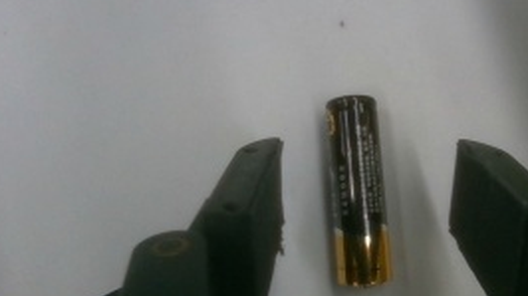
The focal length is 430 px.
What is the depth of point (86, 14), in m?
0.131
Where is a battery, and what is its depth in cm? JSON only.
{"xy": [360, 191], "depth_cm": 11.0}
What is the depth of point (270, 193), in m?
0.084
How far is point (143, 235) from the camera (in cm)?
12.1
